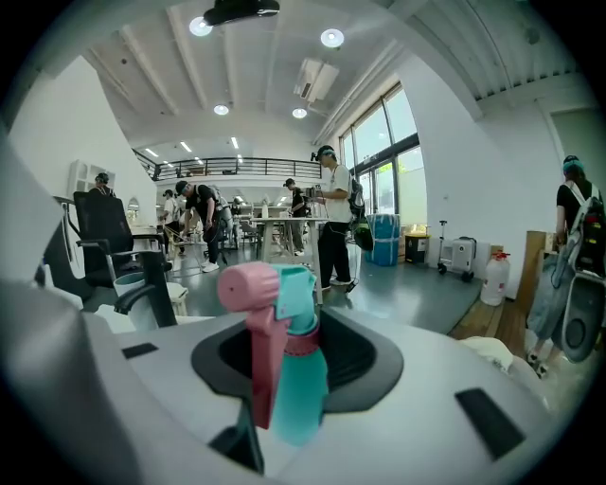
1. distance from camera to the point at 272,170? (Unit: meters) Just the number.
5.525
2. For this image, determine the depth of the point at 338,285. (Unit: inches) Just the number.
62.0
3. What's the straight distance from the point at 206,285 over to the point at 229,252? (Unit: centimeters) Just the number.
195.5
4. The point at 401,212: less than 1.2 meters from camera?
No
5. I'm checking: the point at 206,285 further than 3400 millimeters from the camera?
No
